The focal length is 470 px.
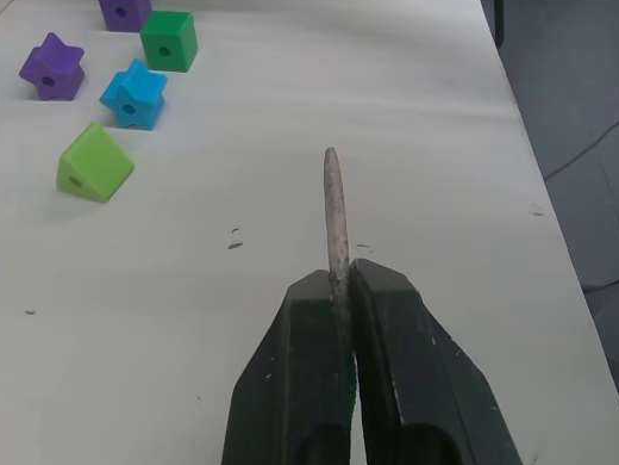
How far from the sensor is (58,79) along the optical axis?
0.290m

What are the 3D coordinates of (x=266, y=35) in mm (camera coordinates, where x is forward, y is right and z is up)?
(355, -33, 149)

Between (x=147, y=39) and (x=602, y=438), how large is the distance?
32.6 cm

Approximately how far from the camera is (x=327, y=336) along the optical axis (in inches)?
2.75

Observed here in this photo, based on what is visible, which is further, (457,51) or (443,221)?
(457,51)

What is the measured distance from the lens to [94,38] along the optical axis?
35.1 cm

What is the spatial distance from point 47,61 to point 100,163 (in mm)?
97

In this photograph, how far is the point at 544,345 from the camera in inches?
7.95

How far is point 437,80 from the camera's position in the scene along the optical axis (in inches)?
12.69

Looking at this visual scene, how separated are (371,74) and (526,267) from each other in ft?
0.560

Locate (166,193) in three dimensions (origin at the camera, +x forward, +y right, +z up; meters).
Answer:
(0.253, -0.078, 0.021)

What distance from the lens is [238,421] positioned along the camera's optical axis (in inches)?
2.47

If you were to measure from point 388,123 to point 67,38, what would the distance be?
253 mm

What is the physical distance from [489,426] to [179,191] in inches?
8.64

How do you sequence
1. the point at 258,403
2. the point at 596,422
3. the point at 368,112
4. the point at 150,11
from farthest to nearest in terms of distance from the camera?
the point at 150,11 → the point at 368,112 → the point at 596,422 → the point at 258,403

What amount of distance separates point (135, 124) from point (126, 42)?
0.105m

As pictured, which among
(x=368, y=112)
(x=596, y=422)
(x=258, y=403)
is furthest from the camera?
(x=368, y=112)

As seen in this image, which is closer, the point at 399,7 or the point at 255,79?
the point at 255,79

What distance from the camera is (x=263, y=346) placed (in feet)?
0.241

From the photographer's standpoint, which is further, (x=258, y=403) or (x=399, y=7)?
(x=399, y=7)

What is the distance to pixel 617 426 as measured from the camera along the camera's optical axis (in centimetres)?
18.1

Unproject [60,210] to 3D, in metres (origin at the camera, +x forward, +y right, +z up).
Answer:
(0.245, -0.132, 0.012)

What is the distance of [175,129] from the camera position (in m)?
0.285
